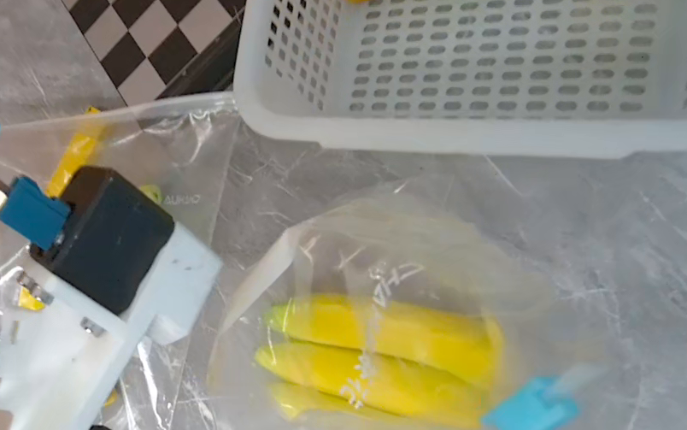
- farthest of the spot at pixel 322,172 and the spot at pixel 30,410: the spot at pixel 322,172
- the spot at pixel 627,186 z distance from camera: 42.2 cm
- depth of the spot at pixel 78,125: 49.9 cm
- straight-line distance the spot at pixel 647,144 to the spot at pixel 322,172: 20.4 cm
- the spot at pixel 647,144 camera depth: 32.3 cm
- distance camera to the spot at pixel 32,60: 56.8 cm
